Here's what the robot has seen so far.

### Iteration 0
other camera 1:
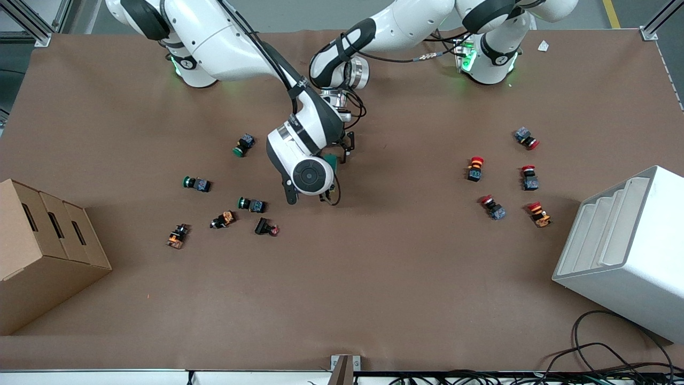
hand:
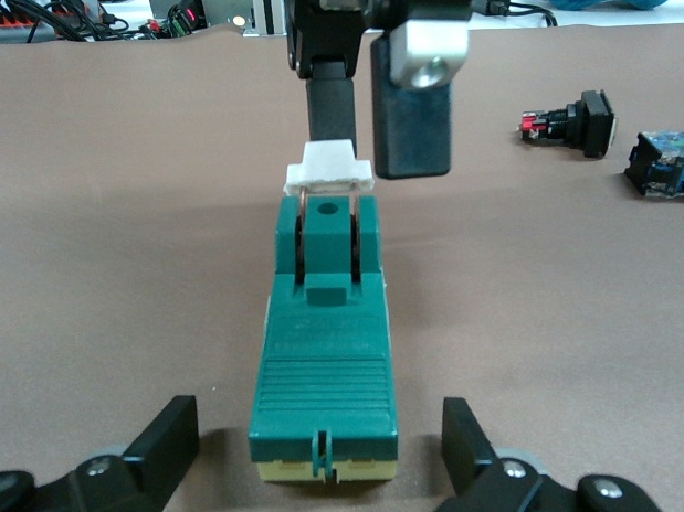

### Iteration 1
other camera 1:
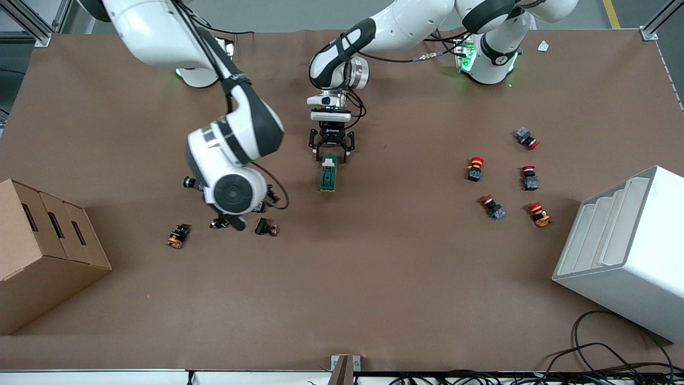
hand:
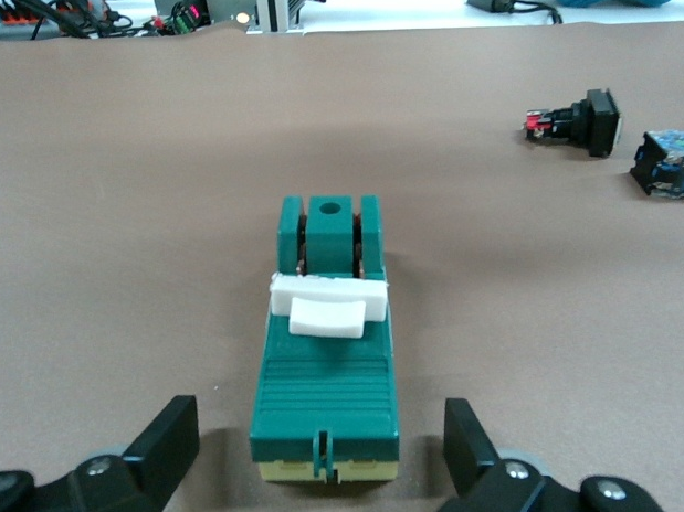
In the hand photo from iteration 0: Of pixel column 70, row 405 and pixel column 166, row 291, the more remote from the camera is pixel column 166, row 291.
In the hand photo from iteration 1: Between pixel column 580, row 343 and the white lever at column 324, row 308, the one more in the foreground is the white lever at column 324, row 308.
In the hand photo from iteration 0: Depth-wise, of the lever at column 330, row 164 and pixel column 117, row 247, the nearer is the lever at column 330, row 164.
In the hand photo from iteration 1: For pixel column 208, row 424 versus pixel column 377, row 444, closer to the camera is pixel column 377, row 444.
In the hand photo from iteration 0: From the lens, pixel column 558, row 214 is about 26 cm away.
